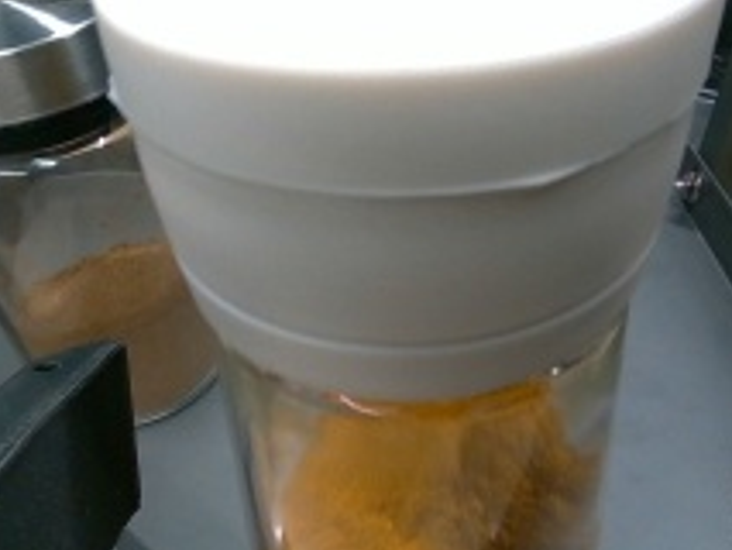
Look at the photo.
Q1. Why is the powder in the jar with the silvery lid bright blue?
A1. The powder in that jar is actually brownish, not blue.

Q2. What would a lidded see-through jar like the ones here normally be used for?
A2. Storing dry goods such as powders or spices.

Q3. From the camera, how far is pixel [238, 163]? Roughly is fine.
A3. 61 mm

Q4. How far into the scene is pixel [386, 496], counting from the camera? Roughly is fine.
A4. 93 mm

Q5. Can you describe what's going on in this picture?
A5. A clear container with a large white lid stands in front, holding an orange-yellow powder. Behind it on the left is a glass jar with a silvery lid and a brownish powder inside, both on a grey surface. A dark, blocky piece, probably part of the gripper, pokes in at the lower left.

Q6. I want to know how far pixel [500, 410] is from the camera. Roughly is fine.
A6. 84 mm

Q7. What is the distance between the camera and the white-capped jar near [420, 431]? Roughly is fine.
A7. 84 mm

